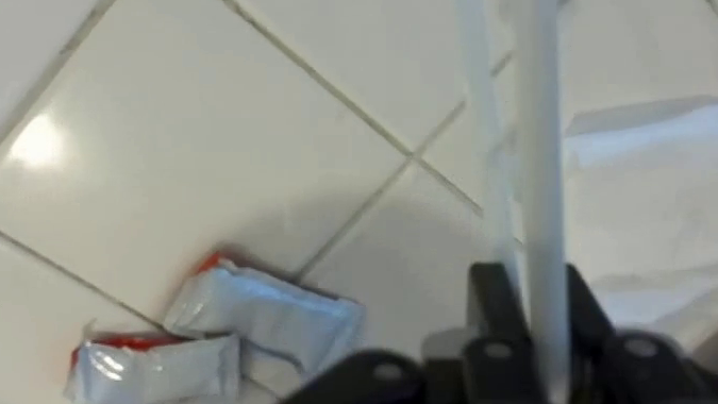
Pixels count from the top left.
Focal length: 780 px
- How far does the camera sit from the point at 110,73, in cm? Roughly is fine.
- 26 cm
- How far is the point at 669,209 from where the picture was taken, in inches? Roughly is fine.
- 12 in
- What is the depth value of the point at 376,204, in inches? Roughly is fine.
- 11 in
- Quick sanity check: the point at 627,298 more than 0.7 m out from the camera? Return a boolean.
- false
